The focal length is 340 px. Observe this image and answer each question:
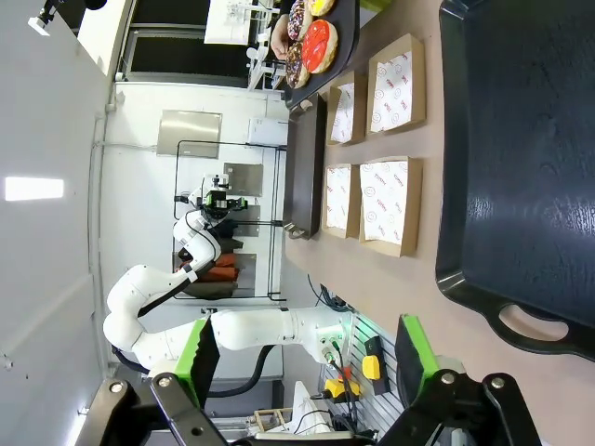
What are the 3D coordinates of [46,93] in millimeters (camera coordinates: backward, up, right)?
(-2036, 1122, -2073)

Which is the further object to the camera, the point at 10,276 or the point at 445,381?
the point at 10,276

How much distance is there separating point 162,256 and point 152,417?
4406 millimetres

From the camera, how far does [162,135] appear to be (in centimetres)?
390.5

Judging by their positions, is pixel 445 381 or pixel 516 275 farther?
pixel 516 275

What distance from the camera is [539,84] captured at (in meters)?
0.251

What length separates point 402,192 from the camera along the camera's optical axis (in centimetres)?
48.3

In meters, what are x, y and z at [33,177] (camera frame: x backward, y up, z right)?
(-2.074, 0.426, -2.130)

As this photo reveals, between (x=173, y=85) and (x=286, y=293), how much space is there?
309.0cm

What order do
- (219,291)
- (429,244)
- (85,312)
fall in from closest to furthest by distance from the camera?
(429,244) < (85,312) < (219,291)

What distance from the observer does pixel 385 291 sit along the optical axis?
0.550m

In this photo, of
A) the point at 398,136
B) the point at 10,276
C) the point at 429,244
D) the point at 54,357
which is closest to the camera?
the point at 429,244

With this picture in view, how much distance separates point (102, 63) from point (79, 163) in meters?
1.278

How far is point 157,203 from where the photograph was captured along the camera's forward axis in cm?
401.4

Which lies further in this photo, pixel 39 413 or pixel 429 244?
pixel 39 413

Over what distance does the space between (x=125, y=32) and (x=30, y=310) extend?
3.538m

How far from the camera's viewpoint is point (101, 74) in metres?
3.213

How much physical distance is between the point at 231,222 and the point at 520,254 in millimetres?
4170

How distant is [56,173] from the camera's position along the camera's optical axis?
8.254 ft

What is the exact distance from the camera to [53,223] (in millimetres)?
2547

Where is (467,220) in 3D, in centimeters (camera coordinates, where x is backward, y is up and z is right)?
(-36.6, 1.1, 20.0)

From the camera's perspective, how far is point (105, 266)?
3937mm

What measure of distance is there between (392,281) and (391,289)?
0.045ft
